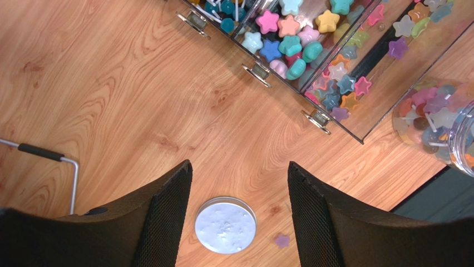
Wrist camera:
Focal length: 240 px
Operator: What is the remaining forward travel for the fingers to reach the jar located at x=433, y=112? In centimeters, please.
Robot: 9 cm.
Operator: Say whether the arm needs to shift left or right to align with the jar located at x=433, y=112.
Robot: Right.
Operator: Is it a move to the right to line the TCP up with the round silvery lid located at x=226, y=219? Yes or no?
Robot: No.
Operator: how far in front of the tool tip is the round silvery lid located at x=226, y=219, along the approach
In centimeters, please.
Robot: 4 cm.
